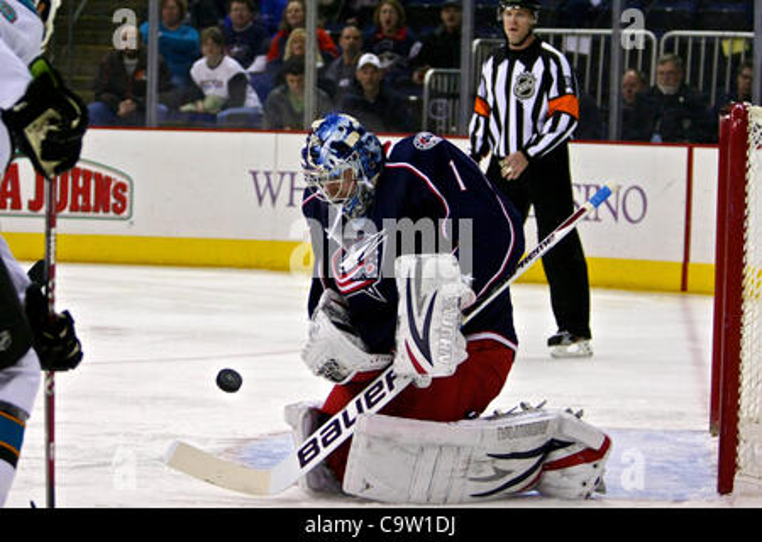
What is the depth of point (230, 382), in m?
6.020
